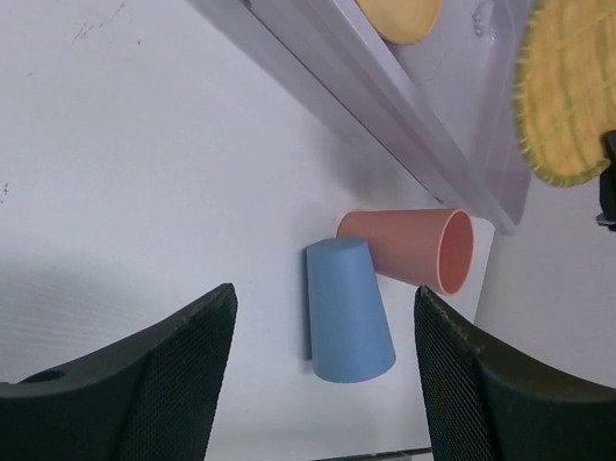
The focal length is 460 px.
To line up with the woven tan plate @ (589,60), the gripper must shift right.
The approach depth from the fingertips to the woven tan plate @ (589,60) is about 0.22 m.
Projected onto the approach axis, the distance from the fingertips to the blue cup @ (349,329) comes to 0.13 m.
